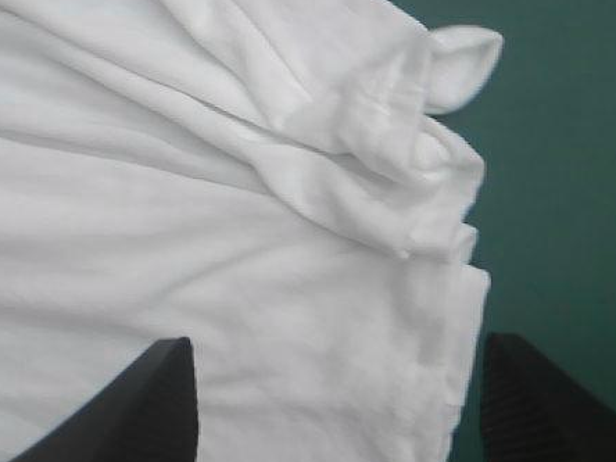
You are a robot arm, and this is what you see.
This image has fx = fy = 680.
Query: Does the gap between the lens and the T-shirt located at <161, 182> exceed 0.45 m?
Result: No.
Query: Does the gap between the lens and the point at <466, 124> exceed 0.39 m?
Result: No.
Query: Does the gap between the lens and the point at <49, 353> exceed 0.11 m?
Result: Yes.
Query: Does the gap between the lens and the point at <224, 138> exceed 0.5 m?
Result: No.
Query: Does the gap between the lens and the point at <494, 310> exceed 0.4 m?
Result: No.
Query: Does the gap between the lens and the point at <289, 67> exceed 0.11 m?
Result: Yes.
